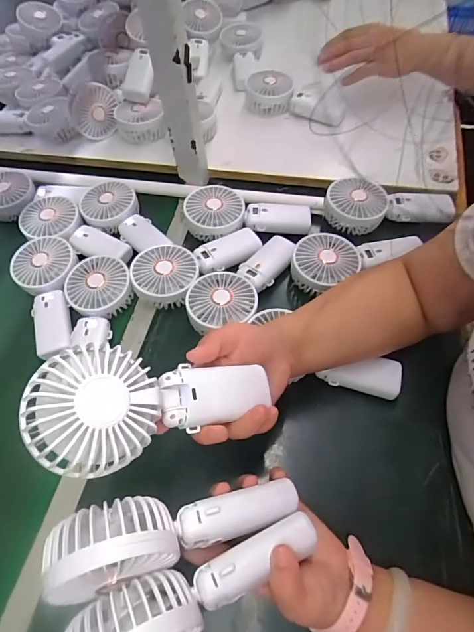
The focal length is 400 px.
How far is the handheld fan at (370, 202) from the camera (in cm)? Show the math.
Edges: (323, 205), (454, 205)
Actual size ≈ 19.4 cm
Size in the image = 454 − 323 = 131 px
Distance from the camera = focal length × actual size / size in the image = 400 × 19.4 / 131 = 59.2 cm
